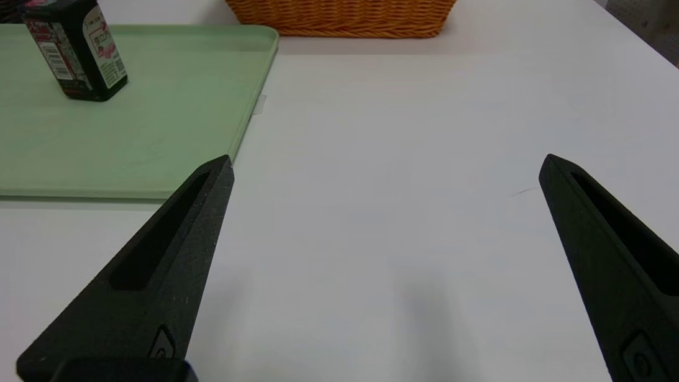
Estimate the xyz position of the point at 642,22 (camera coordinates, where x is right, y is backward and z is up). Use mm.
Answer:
(623, -800, 347)

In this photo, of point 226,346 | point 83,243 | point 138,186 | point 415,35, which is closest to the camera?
point 226,346

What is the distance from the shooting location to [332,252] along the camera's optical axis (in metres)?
0.233

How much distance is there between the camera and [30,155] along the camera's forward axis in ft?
0.990

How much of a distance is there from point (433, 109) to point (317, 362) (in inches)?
9.17

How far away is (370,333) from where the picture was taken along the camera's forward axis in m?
0.196

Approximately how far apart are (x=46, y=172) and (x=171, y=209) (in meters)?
0.256

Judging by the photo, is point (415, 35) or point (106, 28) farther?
point (415, 35)

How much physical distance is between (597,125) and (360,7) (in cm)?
25.2

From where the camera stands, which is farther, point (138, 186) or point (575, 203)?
point (138, 186)

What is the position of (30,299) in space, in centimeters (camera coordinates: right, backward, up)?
(-16.2, -21.4, -5.7)

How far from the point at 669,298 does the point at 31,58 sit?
54.2cm

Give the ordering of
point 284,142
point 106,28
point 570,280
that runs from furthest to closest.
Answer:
1. point 106,28
2. point 284,142
3. point 570,280

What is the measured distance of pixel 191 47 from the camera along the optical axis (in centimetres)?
43.3

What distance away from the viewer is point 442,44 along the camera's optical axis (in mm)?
436

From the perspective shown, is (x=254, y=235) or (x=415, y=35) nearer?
(x=254, y=235)

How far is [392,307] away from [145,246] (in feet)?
0.483

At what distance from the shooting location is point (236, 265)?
22.8 centimetres

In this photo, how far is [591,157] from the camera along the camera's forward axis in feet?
0.955

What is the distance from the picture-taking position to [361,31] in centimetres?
44.3

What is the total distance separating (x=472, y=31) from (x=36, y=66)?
0.467m

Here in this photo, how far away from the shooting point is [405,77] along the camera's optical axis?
383mm

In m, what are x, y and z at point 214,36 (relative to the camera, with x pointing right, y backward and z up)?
(-0.140, -0.449, 0.173)
